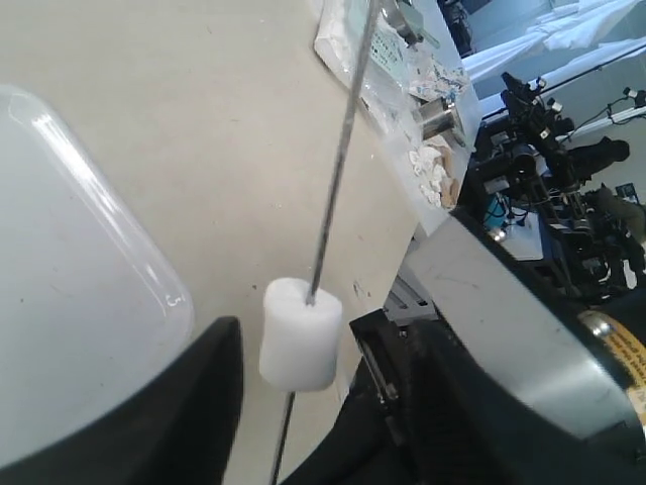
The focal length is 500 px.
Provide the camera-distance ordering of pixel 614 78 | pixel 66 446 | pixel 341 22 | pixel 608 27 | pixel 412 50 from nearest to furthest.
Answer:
pixel 66 446 < pixel 341 22 < pixel 412 50 < pixel 608 27 < pixel 614 78

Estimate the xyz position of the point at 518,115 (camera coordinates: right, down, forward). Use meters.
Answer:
(0.531, -0.280, 1.352)

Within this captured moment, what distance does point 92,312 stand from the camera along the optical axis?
29.4 cm

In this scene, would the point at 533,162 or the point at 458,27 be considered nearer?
the point at 533,162

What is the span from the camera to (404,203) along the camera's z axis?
84.4 centimetres

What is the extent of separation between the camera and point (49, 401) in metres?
0.257

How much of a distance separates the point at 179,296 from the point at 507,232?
1517 millimetres

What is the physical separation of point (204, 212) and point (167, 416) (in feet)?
1.138

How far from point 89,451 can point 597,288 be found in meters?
2.189

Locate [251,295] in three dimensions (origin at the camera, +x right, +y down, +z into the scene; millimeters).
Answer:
(-60, 65, 424)

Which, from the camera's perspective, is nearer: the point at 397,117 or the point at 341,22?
the point at 341,22

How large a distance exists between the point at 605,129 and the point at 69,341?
1665mm

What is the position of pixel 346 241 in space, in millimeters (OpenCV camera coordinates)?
(31, 28, 611)

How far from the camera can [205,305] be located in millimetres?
375

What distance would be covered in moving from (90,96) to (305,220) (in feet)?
0.836

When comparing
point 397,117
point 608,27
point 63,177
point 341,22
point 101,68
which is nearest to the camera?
point 63,177

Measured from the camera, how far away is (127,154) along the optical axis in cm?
36.6

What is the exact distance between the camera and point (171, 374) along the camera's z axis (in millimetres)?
89

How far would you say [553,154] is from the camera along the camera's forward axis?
1.331 metres

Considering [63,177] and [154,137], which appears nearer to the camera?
[63,177]

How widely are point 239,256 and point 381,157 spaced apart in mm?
459

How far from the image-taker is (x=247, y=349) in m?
0.397

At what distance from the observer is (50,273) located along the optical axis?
0.924 ft
